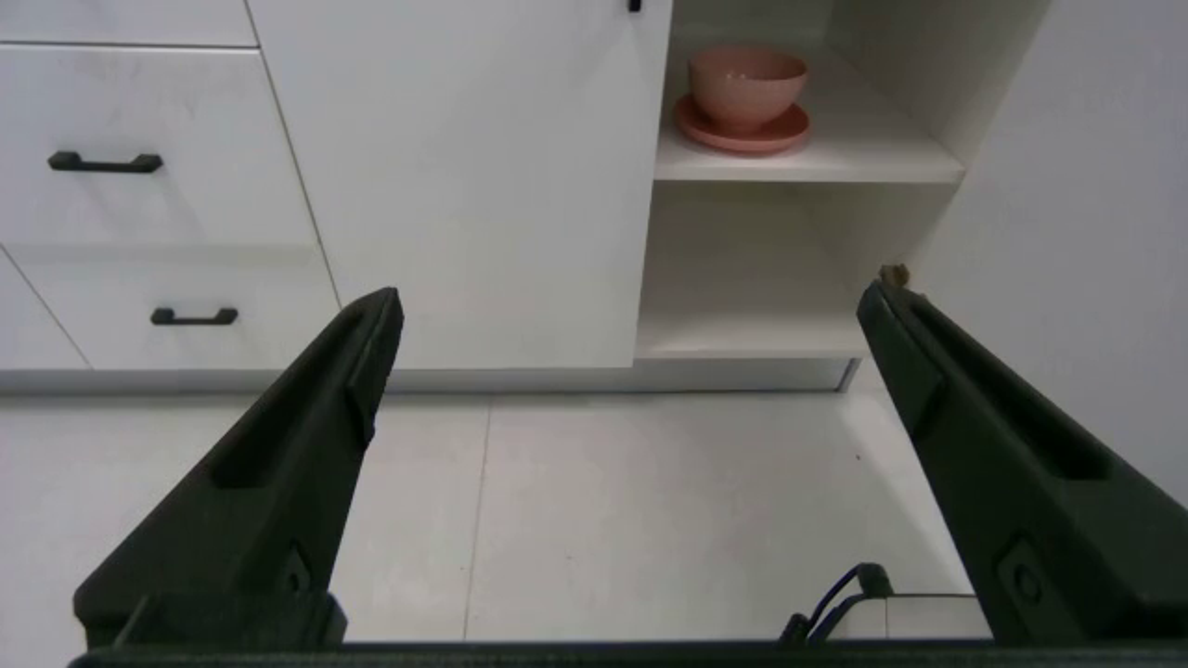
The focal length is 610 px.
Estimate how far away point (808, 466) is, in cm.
88.7
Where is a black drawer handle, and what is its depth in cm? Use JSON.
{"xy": [67, 160], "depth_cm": 62.3}
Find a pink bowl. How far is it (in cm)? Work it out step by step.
Location: (748, 91)
Opposite edges: (691, 89), (800, 89)
Apparent size = 800 − 691 = 109 px
Physical size ≈ 12.8 cm
Depth = focal length × physical size ÷ apparent size = 610 × 12.8 ÷ 109 = 71.6 cm
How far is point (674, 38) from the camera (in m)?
1.05
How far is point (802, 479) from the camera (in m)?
0.87
